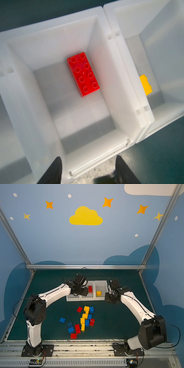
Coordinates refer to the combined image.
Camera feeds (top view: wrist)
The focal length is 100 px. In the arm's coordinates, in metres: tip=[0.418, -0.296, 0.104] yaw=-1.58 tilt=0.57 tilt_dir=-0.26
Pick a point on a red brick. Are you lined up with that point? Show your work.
Red brick: at (83, 74)
Spot straight below the gripper: (79, 134)
Error right in the picture ≈ 0.004 m
Error up in the picture ≈ 0.092 m
Picture right, in the arm's axes = (cos(yaw), sin(yaw)) = (cos(-1.58), sin(-1.58)) = (-0.009, -1.000)
Picture up, in the arm's axes = (-sin(yaw), cos(yaw)) = (1.000, -0.009)
Move = error right * picture right + error up * picture up = 0.004 * (-0.009, -1.000) + 0.092 * (1.000, -0.009) = (0.092, -0.005) m
Target = tip + move = (0.418, -0.296) + (0.092, -0.005) = (0.510, -0.301) m
Distance to move = sqrt(0.092^2 + (-0.005)^2) = 0.092 m
Lined up (within 0.02 m)? 0.092 >= 0.02, so no
